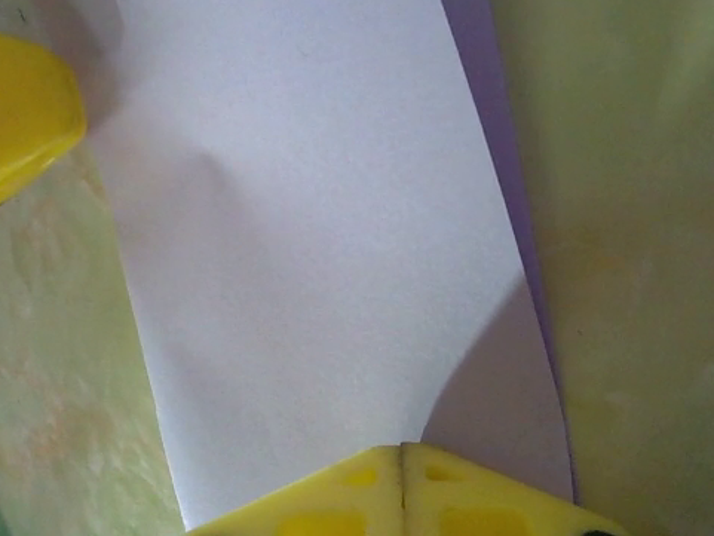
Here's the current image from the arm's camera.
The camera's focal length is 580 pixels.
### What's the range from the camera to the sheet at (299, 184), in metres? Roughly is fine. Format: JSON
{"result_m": 0.10}

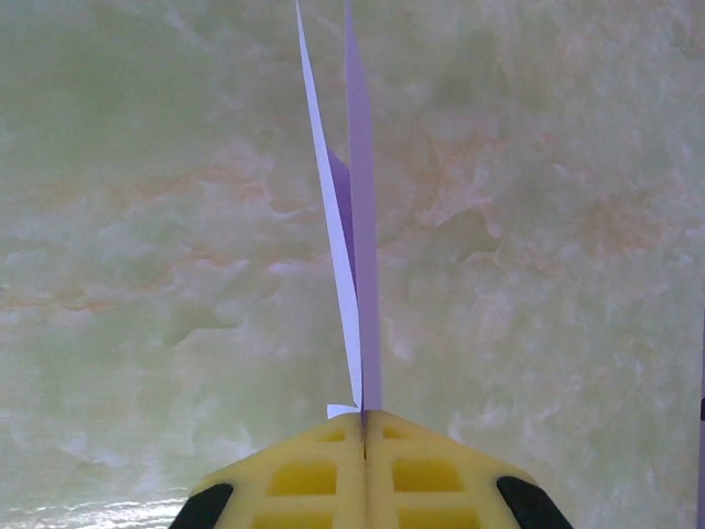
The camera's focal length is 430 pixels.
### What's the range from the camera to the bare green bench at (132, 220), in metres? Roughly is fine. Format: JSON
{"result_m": 0.16}

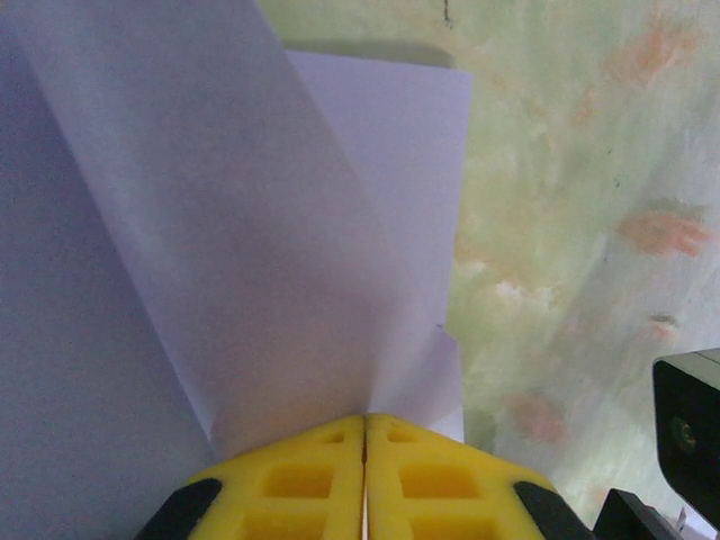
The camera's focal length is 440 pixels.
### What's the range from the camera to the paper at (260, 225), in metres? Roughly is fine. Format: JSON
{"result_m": 0.07}

